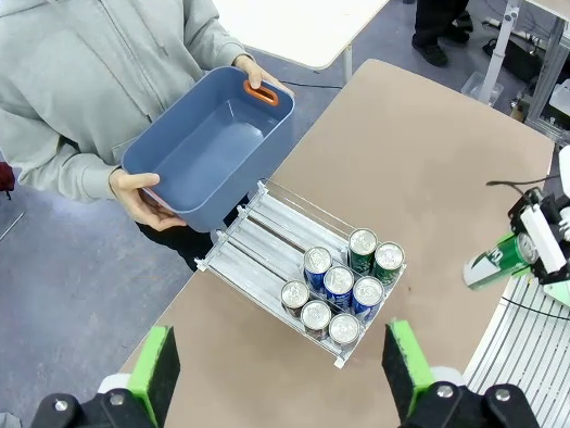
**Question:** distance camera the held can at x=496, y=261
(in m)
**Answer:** It's roughly 0.519 m from the lens.

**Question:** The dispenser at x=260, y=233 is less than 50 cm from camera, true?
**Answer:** no

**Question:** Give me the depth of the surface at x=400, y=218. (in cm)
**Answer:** Depth: 84.1 cm.

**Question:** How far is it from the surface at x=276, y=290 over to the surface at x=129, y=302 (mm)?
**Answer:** 1260 mm

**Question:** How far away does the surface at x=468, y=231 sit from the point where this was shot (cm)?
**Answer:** Estimated at 80.7 cm.

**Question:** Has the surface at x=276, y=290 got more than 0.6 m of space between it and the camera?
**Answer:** yes

